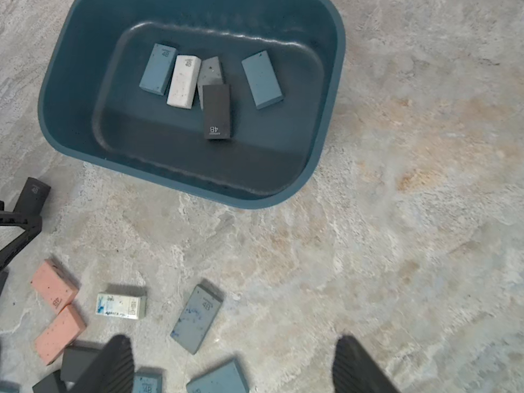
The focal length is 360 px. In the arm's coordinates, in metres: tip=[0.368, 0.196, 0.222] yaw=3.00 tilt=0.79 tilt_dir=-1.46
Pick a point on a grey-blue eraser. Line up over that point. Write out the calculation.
Grey-blue eraser: pixel (256, 64)
Where the gripper would land: (302, 296)
Gap right in the image: about -0.030 m
Gap up in the image: about 0.183 m
Image right, in the arm's axes = (cos(yaw), sin(yaw)) = (cos(3.00), sin(3.00)) = (-0.990, 0.141)
Image up, in the arm's axes = (-sin(yaw), cos(yaw)) = (-0.141, -0.990)
Move = gap right * image right + gap up * image up = -0.030 * (-0.990, 0.141) + 0.183 * (-0.141, -0.990) = (0.004, -0.185) m
Target = tip + move = (0.368, 0.196) + (0.004, -0.185) = (0.372, 0.011) m
Length of the move = sqrt(0.004^2 + (-0.185)^2) = 0.185 m
Lined up before moving (within 0.02 m)? 0.185 >= 0.02, so no
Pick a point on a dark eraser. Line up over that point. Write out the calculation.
Dark eraser: pixel (217, 91)
Where the gripper would land: (302, 296)
Gap right in the image: about -0.063 m
Gap up in the image: about 0.157 m
Image right, in the arm's axes = (cos(yaw), sin(yaw)) = (cos(3.00), sin(3.00)) = (-0.990, 0.141)
Image up, in the arm's axes = (-sin(yaw), cos(yaw)) = (-0.141, -0.990)
Move = gap right * image right + gap up * image up = -0.063 * (-0.990, 0.141) + 0.157 * (-0.141, -0.990) = (0.040, -0.164) m
Target = tip + move = (0.368, 0.196) + (0.040, -0.164) = (0.408, 0.032) m
Length of the move = sqrt(0.040^2 + (-0.164)^2) = 0.169 m
Lined up before moving (within 0.02 m)? 0.169 >= 0.02, so no
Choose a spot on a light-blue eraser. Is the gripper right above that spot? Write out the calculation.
Light-blue eraser: pixel (163, 53)
Where the gripper would land: (302, 296)
Gap right in the image: about -0.121 m
Gap up in the image: about 0.205 m
Image right, in the arm's axes = (cos(yaw), sin(yaw)) = (cos(3.00), sin(3.00)) = (-0.990, 0.141)
Image up, in the arm's axes = (-sin(yaw), cos(yaw)) = (-0.141, -0.990)
Move = gap right * image right + gap up * image up = -0.121 * (-0.990, 0.141) + 0.205 * (-0.141, -0.990) = (0.091, -0.220) m
Target = tip + move = (0.368, 0.196) + (0.091, -0.220) = (0.459, -0.024) m
Length of the move = sqrt(0.091^2 + (-0.220)^2) = 0.238 m
Lined up (within 0.02 m)? 0.238 >= 0.02, so no
